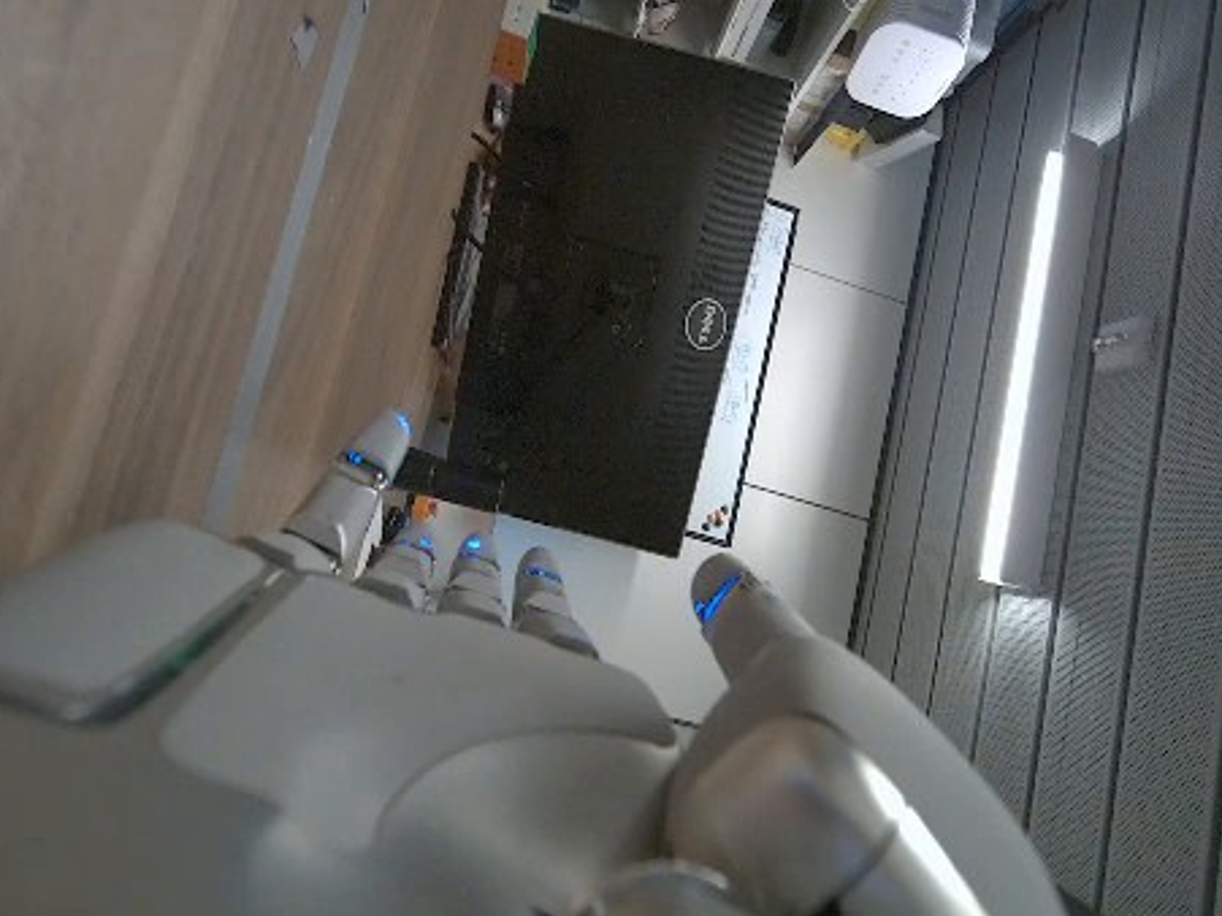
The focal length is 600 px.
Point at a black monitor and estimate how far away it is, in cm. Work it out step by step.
Pixel: (624, 296)
Edges: (486, 256), (739, 319)
Apparent size = √((739 − 486)² + (319 − 256)²) = 261 px
True size ≈ 35.0 cm
Depth = focal length × true size ÷ apparent size = 600 × 35.0 ÷ 261 = 80.5 cm
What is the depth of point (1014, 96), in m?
1.97
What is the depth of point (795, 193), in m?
2.18
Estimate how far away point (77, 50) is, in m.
0.13
